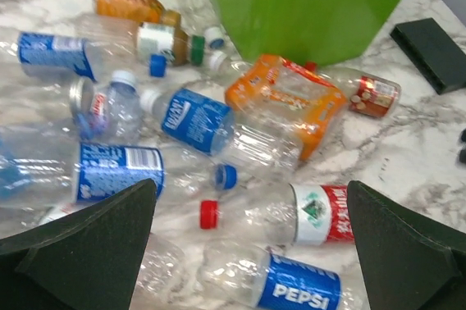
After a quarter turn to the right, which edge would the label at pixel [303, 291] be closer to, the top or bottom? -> Bottom
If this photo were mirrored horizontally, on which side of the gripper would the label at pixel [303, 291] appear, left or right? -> Left
